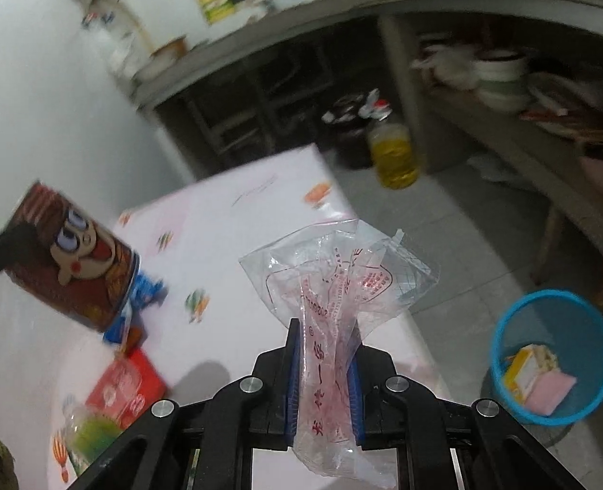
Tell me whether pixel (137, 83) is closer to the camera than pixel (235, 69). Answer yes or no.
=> Yes
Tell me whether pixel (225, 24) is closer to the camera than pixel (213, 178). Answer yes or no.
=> No
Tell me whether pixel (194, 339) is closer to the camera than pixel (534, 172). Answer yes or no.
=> Yes
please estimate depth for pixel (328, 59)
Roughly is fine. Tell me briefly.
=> 1.10 meters, roughly.
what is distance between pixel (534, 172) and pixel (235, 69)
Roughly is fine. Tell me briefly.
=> The distance is about 1.23 meters.
